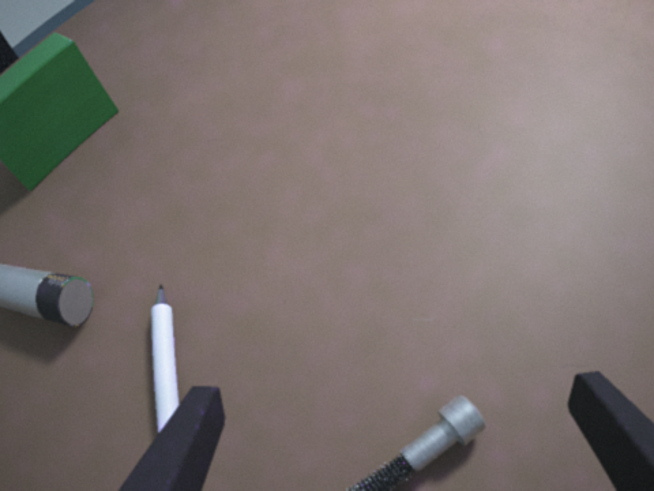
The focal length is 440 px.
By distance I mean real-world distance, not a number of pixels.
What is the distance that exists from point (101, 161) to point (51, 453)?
162mm

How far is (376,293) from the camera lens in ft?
0.477

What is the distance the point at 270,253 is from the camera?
16.5 centimetres

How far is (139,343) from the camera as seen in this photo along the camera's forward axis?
15.6 centimetres

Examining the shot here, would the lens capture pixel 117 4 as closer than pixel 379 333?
No

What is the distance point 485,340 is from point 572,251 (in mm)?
46

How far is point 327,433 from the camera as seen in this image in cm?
12.3

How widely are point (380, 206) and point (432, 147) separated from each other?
3.6cm

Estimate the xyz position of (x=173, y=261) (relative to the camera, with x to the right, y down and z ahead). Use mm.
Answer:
(-63, 6, 174)

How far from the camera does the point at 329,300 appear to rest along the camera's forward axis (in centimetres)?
14.8

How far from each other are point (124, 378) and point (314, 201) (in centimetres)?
10.1

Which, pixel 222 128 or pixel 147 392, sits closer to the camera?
pixel 147 392

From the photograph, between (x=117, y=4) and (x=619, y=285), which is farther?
(x=117, y=4)

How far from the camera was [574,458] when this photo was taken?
3.96 inches

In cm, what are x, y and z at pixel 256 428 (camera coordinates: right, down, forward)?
(-2.2, 5.7, 12.8)

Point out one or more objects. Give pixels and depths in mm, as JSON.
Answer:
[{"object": "block", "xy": [41, 109], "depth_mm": 217}, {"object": "bolt", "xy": [428, 445], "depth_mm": 106}, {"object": "battery", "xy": [38, 293], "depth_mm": 156}, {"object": "pen", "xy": [164, 359], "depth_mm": 141}]

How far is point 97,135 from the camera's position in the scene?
24.9 centimetres

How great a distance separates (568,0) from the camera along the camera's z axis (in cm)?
22.6
